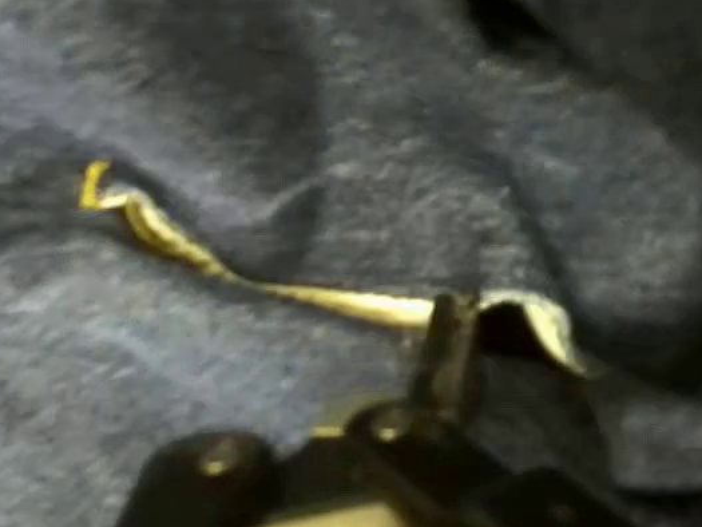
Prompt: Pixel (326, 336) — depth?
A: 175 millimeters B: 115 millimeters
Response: A

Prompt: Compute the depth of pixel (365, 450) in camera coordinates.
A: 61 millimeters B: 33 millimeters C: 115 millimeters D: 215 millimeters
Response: C

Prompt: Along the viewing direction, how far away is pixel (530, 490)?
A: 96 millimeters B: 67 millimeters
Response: A

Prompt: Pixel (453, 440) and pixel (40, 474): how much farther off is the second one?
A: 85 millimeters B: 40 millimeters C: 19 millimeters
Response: A

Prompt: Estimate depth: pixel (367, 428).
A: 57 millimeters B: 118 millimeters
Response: B

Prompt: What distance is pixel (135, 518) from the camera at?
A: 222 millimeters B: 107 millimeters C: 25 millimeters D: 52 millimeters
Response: B

